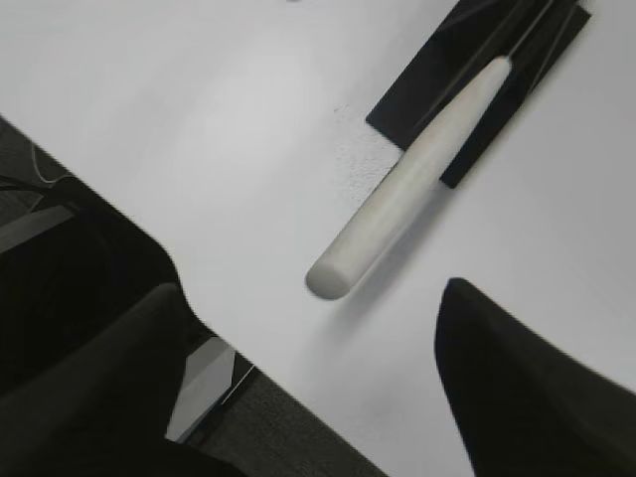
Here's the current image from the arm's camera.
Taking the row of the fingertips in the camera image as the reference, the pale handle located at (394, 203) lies above it.
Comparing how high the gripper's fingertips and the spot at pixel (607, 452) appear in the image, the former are higher.
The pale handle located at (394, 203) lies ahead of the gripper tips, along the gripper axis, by 3.1in.
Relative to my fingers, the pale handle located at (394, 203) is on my right.
